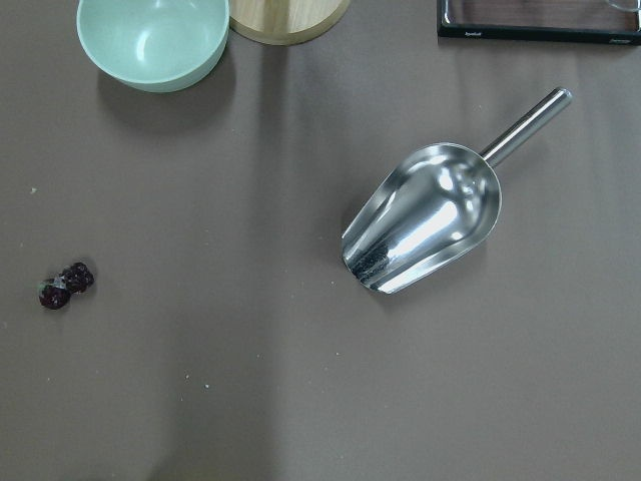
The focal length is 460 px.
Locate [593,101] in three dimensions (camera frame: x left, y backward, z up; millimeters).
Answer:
(-268, -455, 135)

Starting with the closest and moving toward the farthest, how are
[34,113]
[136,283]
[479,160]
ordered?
[479,160] → [136,283] → [34,113]

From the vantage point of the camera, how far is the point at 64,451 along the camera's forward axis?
1.307ft

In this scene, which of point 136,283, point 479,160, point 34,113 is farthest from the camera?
point 34,113

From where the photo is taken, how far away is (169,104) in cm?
45.3

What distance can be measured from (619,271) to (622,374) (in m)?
0.09

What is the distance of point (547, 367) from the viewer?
1.352 feet

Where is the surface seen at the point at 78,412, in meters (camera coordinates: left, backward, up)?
(0.213, -0.404, -0.152)

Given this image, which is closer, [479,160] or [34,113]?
[479,160]

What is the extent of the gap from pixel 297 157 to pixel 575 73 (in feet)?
0.95

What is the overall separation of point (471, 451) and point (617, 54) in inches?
16.19

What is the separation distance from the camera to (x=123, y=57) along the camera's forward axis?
0.44 metres

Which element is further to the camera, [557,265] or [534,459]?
[557,265]

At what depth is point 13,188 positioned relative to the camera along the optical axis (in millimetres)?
438

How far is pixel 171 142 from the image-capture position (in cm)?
44.6

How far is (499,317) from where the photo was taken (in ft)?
1.38

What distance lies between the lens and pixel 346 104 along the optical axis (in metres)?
0.45

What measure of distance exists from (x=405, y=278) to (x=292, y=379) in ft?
0.44

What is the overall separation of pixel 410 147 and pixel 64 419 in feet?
1.30

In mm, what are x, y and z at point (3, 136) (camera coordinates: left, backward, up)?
(308, -447, 99)

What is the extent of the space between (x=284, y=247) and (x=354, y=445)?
18.4 centimetres

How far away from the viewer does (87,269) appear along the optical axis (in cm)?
41.6

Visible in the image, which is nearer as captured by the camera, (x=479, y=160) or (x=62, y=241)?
(x=479, y=160)
